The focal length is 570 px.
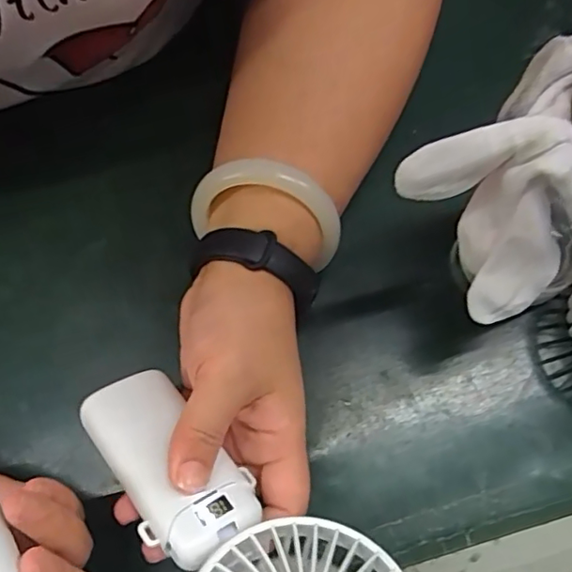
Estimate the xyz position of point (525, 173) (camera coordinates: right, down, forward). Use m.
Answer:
(0.084, -0.038, 0.207)

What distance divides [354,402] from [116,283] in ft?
0.490

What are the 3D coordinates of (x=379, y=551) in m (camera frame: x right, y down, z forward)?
(0.037, 0.105, 0.210)

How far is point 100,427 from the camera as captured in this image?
0.250 meters

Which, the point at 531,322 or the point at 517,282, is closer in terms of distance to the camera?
the point at 517,282

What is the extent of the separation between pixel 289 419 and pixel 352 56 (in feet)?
0.590

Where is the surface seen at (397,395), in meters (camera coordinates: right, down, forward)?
(0.062, 0.062, 0.306)

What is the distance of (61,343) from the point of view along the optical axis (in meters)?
0.321

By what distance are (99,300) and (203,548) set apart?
16.4 centimetres

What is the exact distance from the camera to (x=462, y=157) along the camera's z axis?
203 millimetres

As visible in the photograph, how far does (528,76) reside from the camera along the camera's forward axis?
0.735 ft

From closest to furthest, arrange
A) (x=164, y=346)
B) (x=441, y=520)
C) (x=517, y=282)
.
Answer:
(x=517, y=282) < (x=441, y=520) < (x=164, y=346)

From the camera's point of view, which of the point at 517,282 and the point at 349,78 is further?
the point at 349,78

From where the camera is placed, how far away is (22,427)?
0.306m

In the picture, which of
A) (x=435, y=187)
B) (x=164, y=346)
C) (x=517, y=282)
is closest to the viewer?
(x=435, y=187)

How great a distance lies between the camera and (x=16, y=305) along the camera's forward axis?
1.087 ft

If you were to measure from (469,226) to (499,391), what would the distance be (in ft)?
0.358

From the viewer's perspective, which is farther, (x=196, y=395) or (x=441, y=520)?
(x=441, y=520)

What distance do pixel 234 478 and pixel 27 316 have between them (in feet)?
0.560

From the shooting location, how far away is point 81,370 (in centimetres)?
31.4

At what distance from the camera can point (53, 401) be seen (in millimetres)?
310

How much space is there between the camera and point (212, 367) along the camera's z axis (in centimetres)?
23.0

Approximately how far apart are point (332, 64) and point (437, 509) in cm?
23.0
